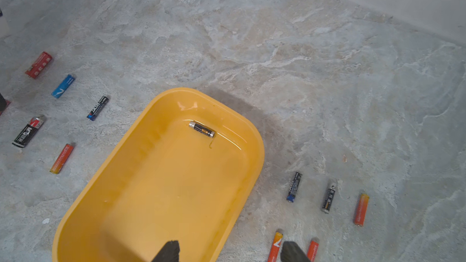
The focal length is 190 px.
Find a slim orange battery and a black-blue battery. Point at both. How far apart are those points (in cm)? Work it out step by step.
Slim orange battery: at (364, 198), depth ≈ 28.4 cm
Black-blue battery: at (69, 79), depth ≈ 34.3 cm
Gap across the image ≈ 51.2 cm
Depth gap = 34.3 − 28.4 = 5.9 cm
Total distance = √(gap across the image² + depth gap²) = √(51.2² + 5.9²) = 51.5 cm
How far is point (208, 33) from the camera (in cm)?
38.3
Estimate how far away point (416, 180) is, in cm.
30.0
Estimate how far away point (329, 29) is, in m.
0.39
